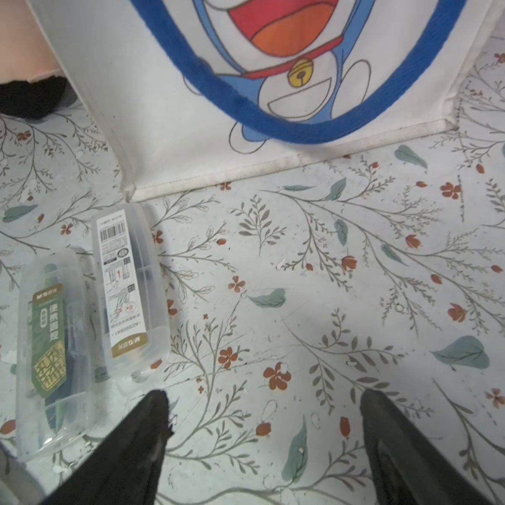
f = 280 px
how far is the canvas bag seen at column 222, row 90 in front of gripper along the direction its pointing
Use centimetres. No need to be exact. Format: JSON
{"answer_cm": 15}

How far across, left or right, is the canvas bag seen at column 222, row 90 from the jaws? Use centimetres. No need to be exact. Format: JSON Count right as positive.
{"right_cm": -3}

